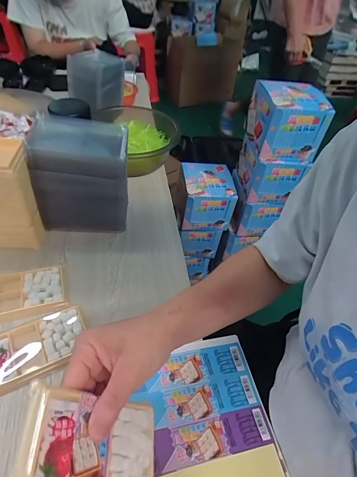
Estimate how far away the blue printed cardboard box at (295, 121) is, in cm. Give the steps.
Edges: (246, 118), (333, 117)
True size ≈ 22.0 cm
Size in the image = sqrt((333 - 246)^2 + (118 - 117)^2) = 87 px
Focal length ≈ 310 px
Depth = focal length * true size / size in the image = 310 * 22.0 / 87 = 78.4 cm
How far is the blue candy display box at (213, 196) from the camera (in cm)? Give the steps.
Edges: (208, 163), (208, 230)
True size ≈ 20.2 cm
Size in the image = 230 - 163 = 67 px
Depth = focal length * true size / size in the image = 310 * 20.2 / 67 = 93.5 cm
